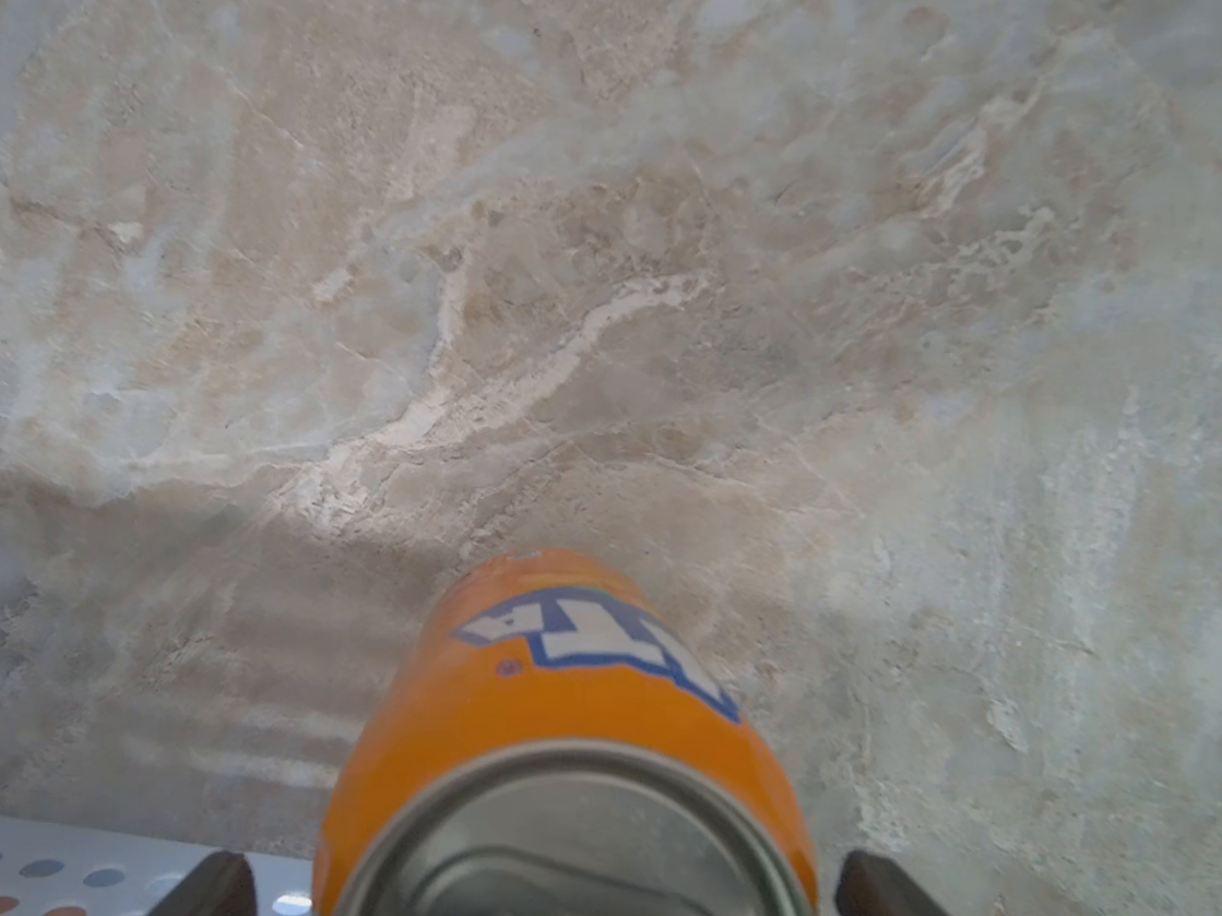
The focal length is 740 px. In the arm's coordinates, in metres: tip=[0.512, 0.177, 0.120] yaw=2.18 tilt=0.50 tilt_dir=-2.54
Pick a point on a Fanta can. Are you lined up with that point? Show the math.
Fanta can: at (565, 868)
Spot straight below the gripper: (547, 890)
Error right in the image ≈ 0.001 m
Error up in the image ≈ 0.010 m
Image right, in the arm's axes = (cos(yaw), sin(yaw)) = (cos(2.18), sin(2.18)) = (-0.572, 0.820)
Image up, in the arm's axes = (-sin(yaw), cos(yaw)) = (-0.820, -0.572)
Move = error right × image right + error up × image up = 0.001 × (-0.572, 0.820) + 0.010 × (-0.820, -0.572) = (-0.009, -0.005) m
Target = tip + move = (0.512, 0.177) + (-0.009, -0.005) = (0.503, 0.172) m
Distance to move = √((-0.009)² + (-0.005)²) = 0.010 m
Lined up (within 0.02 m)? 0.010 < 0.02, so yes
